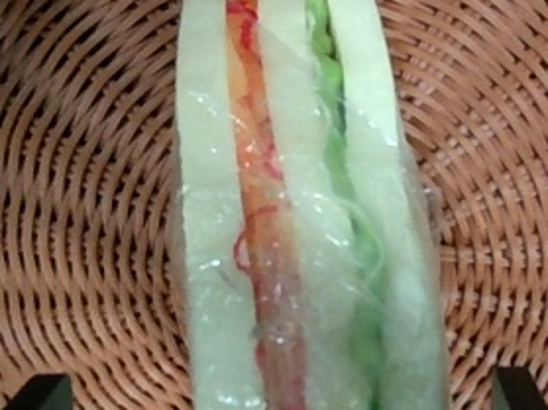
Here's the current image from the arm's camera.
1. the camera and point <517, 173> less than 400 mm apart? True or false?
true
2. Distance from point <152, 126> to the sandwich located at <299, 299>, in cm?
roughly 9.3 cm
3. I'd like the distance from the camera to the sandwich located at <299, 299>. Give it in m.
roughly 0.160 m
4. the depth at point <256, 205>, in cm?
roughly 16.2 cm
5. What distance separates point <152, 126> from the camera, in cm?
roughly 23.2 cm
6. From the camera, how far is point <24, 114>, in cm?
roughly 23.0 cm
